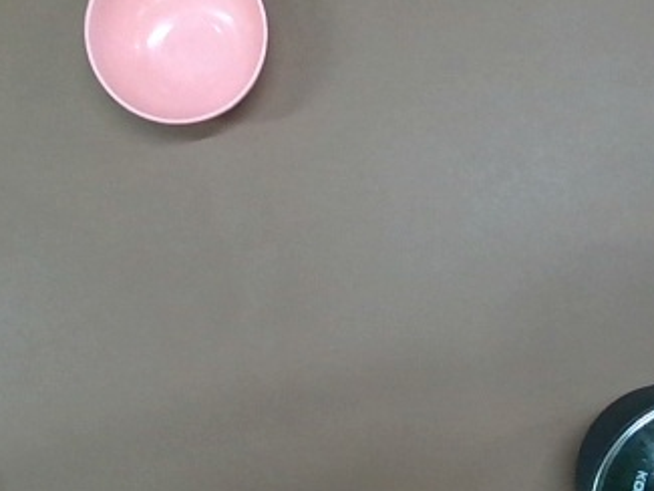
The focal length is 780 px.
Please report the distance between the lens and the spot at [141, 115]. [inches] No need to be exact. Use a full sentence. Looking through the camera, the spot at [141, 115] is about 24 in away.
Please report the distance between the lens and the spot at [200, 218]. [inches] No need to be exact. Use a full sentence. Looking through the camera, the spot at [200, 218] is about 26 in away.
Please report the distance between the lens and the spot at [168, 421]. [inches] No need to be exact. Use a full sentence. Looking through the camera, the spot at [168, 421] is about 26 in away.
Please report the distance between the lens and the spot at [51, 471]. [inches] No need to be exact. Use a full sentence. Looking through the camera, the spot at [51, 471] is about 27 in away.
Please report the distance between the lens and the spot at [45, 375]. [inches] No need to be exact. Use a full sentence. Looking through the camera, the spot at [45, 375] is about 27 in away.
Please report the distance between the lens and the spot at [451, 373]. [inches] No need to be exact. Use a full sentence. Looking through the camera, the spot at [451, 373] is about 25 in away.
